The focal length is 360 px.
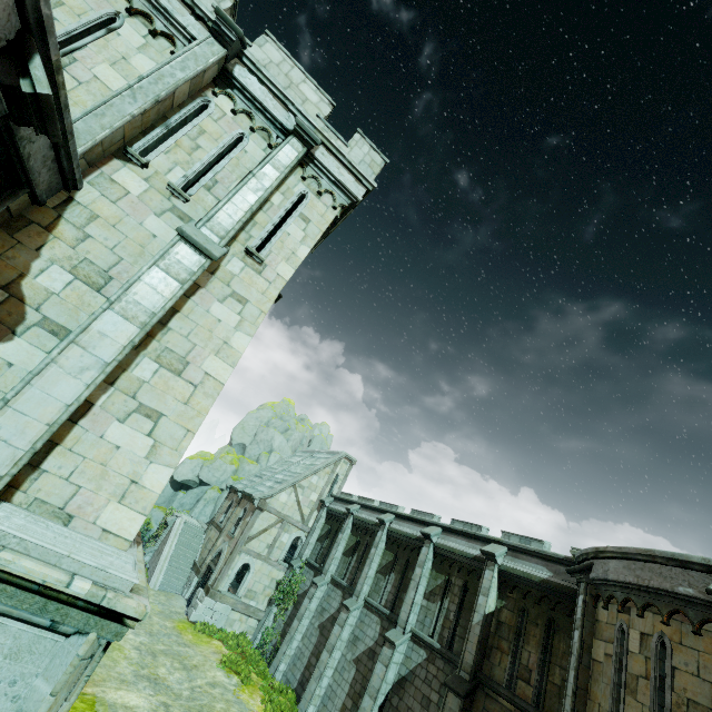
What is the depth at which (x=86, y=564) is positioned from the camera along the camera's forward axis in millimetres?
5078

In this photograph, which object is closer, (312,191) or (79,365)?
(79,365)

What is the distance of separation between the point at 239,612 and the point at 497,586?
17.1m

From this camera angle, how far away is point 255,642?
22.0m

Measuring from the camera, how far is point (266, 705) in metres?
15.2

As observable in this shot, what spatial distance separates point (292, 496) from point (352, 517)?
16.9ft

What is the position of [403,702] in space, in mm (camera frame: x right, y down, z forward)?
(1820, 13339, 13703)

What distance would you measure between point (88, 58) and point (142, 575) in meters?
10.0

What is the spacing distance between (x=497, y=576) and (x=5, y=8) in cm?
1835

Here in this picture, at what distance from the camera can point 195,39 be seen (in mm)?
8211

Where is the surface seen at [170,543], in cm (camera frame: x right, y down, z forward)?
(-1386, 1403, 2664)

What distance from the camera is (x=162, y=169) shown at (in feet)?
24.5

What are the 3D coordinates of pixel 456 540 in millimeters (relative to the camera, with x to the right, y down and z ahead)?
(4640, 8485, 16406)

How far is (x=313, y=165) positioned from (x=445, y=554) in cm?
1667

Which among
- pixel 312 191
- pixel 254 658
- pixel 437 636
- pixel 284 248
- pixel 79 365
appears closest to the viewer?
pixel 79 365

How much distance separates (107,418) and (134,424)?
15.6 inches

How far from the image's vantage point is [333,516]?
2531 centimetres

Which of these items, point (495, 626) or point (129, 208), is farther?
point (495, 626)

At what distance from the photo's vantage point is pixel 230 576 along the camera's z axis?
22.7 metres

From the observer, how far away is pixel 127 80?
745cm

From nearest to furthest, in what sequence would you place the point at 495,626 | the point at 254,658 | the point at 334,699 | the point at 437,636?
the point at 495,626, the point at 437,636, the point at 334,699, the point at 254,658

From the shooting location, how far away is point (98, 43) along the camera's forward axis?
7.29m
